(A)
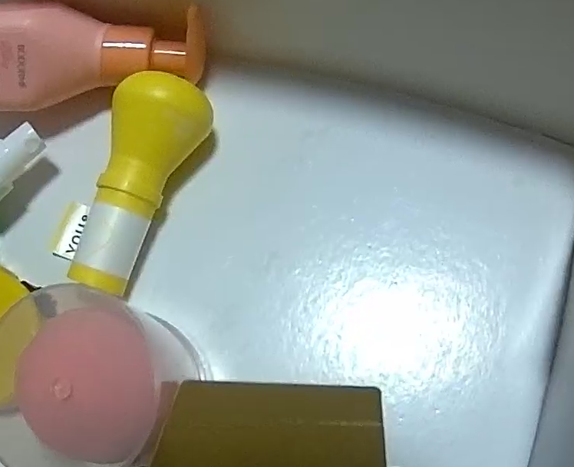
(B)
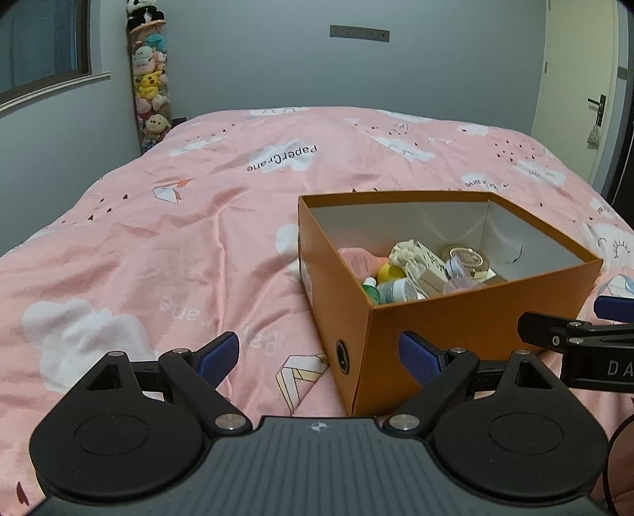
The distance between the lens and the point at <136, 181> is 575 mm.
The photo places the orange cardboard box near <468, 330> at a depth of 176 mm.
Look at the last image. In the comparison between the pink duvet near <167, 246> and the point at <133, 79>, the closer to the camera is the pink duvet near <167, 246>.
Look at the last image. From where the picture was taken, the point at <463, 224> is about 399 mm away.
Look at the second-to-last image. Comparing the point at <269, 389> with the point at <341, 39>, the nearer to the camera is the point at <269, 389>.
